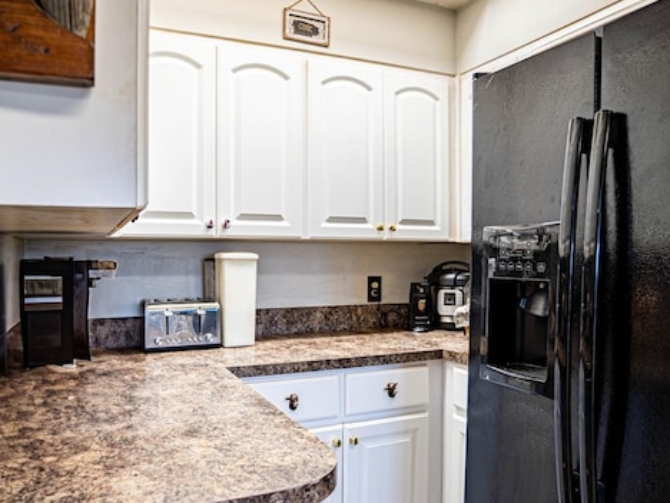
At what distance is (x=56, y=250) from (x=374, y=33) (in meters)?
1.61

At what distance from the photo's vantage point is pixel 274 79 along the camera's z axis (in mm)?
2335

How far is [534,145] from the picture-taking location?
4.67ft

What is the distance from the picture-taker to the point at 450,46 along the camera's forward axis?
2744 millimetres

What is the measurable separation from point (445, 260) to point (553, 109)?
167cm

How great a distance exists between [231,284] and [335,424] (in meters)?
0.68

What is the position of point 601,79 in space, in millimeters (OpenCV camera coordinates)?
(574, -369, 1240)

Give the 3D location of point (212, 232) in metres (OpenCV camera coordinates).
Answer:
(-0.46, -0.07, 2.23)

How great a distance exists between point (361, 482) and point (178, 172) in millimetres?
1320

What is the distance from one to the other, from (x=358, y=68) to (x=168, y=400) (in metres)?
1.64

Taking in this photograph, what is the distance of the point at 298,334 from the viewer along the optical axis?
2.63 m

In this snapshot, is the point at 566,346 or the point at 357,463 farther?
the point at 357,463

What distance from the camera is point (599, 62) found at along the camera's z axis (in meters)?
1.25

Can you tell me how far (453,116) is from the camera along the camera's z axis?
8.80ft

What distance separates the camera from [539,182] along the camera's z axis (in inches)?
55.2

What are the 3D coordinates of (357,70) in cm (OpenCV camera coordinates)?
(10, -76, 247)

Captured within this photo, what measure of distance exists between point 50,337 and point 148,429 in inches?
32.9

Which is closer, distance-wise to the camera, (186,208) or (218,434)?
(218,434)

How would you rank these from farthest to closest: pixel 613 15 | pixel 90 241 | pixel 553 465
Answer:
pixel 90 241
pixel 613 15
pixel 553 465

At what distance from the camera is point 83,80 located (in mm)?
760

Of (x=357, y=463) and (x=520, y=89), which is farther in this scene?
(x=357, y=463)

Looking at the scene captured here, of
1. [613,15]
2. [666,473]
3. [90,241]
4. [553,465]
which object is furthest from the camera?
[90,241]

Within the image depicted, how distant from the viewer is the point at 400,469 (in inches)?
85.3
